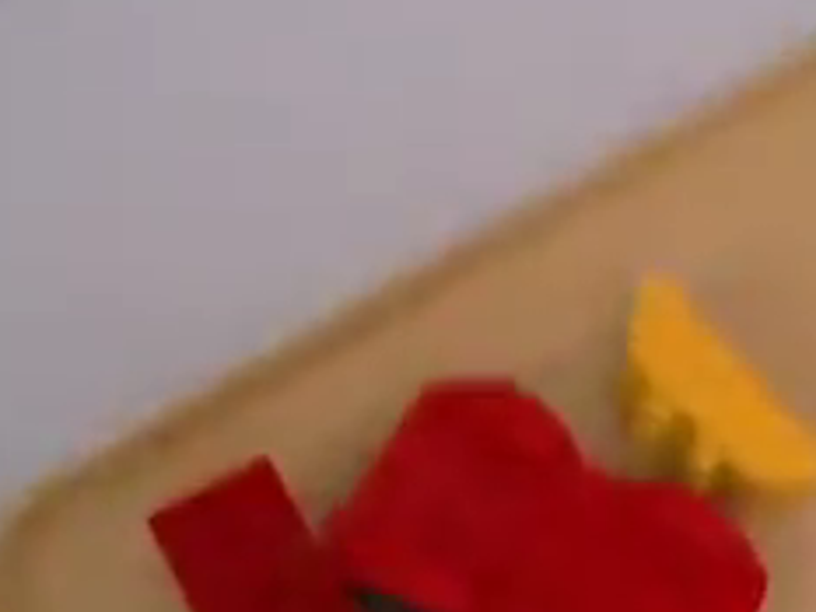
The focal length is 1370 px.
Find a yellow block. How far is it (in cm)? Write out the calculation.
Position in the image: (705, 414)
Edge pixels: (631, 335), (783, 495)
Apparent span = √((783 - 631)² + (495 - 335)²) = 221 px
True span ≈ 5.2 cm
Depth = focal length × true span / apparent span = 1370 × 5.2 / 221 = 32.2 cm
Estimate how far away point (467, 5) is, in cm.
38.6
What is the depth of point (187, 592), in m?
0.306
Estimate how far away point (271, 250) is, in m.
0.359
